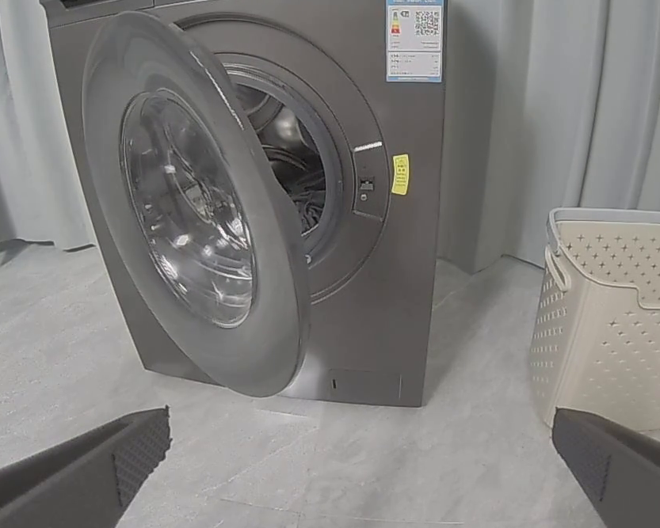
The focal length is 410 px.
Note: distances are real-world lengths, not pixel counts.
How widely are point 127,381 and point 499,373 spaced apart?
32.28 inches

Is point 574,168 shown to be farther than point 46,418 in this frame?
Yes

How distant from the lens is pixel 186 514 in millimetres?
623

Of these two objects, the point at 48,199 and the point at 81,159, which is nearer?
the point at 81,159

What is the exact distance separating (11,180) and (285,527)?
1433mm

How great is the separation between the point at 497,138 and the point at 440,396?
634mm

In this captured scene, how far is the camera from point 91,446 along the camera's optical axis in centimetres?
8.7

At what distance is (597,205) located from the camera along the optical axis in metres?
1.03

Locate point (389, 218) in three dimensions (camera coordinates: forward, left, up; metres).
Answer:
(0.569, -0.083, 0.064)

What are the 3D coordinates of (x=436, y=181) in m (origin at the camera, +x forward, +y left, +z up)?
(0.527, -0.141, 0.108)

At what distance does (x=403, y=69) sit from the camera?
17.95 inches

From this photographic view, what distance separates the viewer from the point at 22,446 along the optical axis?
27.93 inches

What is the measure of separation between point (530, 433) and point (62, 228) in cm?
153.9

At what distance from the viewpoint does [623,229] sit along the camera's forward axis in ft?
2.30

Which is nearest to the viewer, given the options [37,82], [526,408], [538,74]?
[526,408]

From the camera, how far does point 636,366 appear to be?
0.57 metres

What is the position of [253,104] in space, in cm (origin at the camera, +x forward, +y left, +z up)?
(56.5, 11.4, 23.0)

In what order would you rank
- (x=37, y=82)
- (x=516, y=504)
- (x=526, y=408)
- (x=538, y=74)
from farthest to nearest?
(x=37, y=82) > (x=538, y=74) > (x=526, y=408) > (x=516, y=504)

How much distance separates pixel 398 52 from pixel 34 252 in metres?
1.58

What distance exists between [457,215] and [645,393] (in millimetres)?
663

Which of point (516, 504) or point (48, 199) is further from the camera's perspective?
point (48, 199)

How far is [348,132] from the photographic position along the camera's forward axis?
1.713ft

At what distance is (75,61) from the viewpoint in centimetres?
52.7
